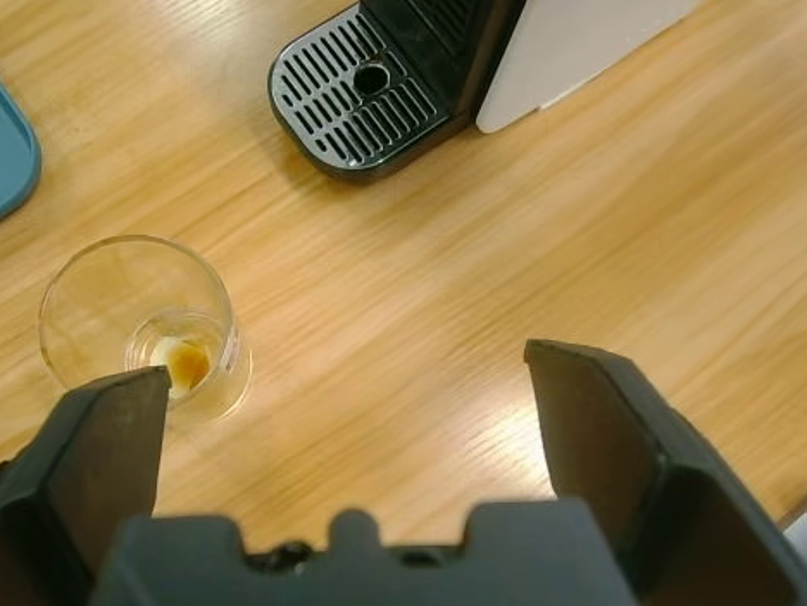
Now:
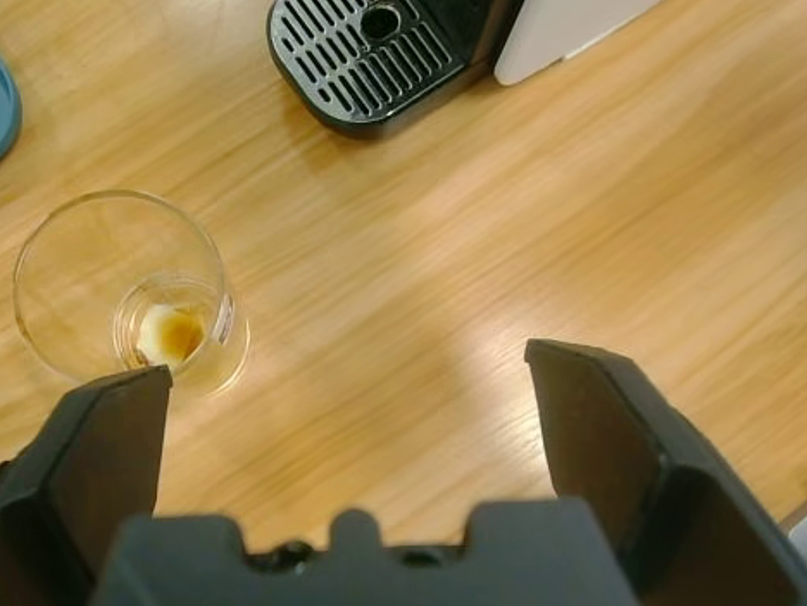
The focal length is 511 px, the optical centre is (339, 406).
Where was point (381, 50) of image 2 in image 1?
[372, 104]
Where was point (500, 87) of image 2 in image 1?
[482, 135]
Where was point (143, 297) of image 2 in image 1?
[154, 330]
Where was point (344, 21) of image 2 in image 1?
[338, 78]
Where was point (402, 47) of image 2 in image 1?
[391, 101]
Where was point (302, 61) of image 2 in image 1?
[300, 114]
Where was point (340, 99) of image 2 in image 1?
[335, 148]
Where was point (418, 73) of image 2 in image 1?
[406, 124]
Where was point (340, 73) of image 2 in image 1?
[335, 125]
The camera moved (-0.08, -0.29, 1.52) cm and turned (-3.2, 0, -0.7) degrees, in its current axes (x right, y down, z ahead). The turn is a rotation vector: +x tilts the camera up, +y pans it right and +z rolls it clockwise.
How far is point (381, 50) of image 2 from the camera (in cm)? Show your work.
In image 1: (372, 104)
Lens distortion: small
With the camera's turn undone = (372, 104) rotated by (3.2, 0, 0.7) degrees = (377, 65)
Shift in y = 65 - 50 = 15 px
Pixels from centre = 65 - 406 = -341 px
Depth = (focal length · move down - pixels from centre · move ahead) / shift = (511 · (-0.29) - (-341) · 1.52) / 15 = (-148.19 - (-518.32)) / 15 = 370.13 / 15 = 24.7 cm
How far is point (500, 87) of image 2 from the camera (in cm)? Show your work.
In image 1: (482, 135)
Lens distortion: small
With the camera's turn undone = (482, 135) rotated by (3.2, 0, 0.7) degrees = (490, 99)
Shift in y = 99 - 87 = 12 px
Pixels from centre = 99 - 406 = -307 px
Depth = (focal length · move down - pixels from centre · move ahead) / shift = (511 · (-0.29) - (-307) · 1.52) / 12 = (-148.19 - (-466.64)) / 12 = 318.45 / 12 = 26.5 cm
